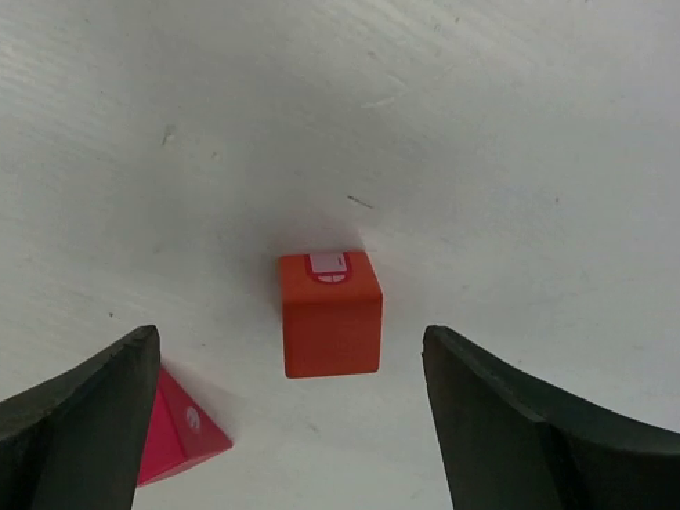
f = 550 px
From this photo, how wide is the orange block at (333, 300) (cm)? Answer in JSON.
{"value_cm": 2.9}
Which is closer to the camera if you compare the orange block at (333, 300) and the red wood block at (185, 437)? Answer in JSON.
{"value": "orange block"}
